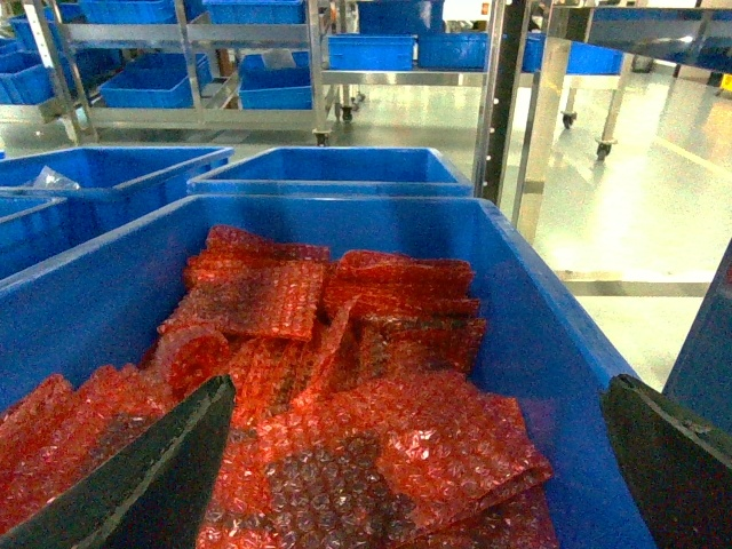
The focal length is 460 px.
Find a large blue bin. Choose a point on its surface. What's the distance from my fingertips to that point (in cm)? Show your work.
Where the fingertips would meet: at (414, 388), depth ≈ 10.1 cm
Large blue bin: at (288, 170), depth ≈ 98.1 cm
Ahead = object depth − fingertip depth = 98.1 − 10.1 = 88.0 cm
Right of the fingertips ≈ -19.1 cm
Down from the fingertips ≈ -26.8 cm
Total distance = √(ahead² + right² + down²) = √(88.0² + (-19.1)² + (-26.8)²) = 94.0 cm
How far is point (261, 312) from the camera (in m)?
0.40
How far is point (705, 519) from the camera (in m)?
0.07
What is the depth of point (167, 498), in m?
0.07
